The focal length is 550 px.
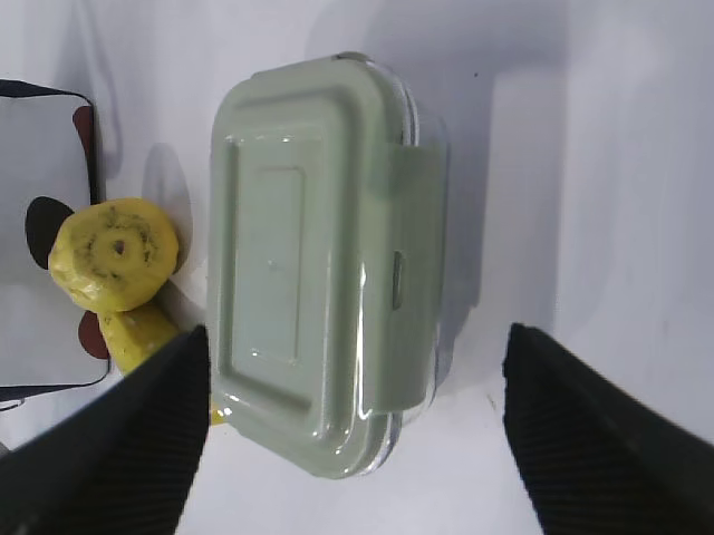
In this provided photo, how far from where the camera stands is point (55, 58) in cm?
52.7

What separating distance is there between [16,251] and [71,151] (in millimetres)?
94

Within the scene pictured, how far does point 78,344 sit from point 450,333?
333mm

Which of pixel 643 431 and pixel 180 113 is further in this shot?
pixel 180 113

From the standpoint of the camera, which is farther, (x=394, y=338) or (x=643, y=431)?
(x=394, y=338)

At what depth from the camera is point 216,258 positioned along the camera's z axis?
9.06 inches

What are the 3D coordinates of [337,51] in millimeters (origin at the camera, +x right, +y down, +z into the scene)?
(-11, -94, 266)

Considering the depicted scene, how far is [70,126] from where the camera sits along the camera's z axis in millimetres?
451

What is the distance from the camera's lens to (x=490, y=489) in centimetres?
21.3

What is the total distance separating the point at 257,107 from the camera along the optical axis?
0.690 ft

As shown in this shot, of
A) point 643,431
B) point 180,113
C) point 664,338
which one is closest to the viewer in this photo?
point 643,431

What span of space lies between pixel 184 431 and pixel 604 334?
0.14m

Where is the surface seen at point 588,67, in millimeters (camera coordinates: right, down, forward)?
(76, -60, 184)

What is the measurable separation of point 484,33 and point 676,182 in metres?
0.09

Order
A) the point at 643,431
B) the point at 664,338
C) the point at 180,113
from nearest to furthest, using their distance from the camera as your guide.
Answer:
the point at 643,431
the point at 664,338
the point at 180,113

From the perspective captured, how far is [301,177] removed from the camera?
19.2 cm

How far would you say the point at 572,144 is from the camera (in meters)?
0.19

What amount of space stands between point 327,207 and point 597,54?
0.336 ft

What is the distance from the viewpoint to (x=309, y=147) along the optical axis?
0.19 meters

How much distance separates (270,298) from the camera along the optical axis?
0.679 feet

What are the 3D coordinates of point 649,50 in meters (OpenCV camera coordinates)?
(0.090, -0.061, 0.171)

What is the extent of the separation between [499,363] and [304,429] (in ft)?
0.25
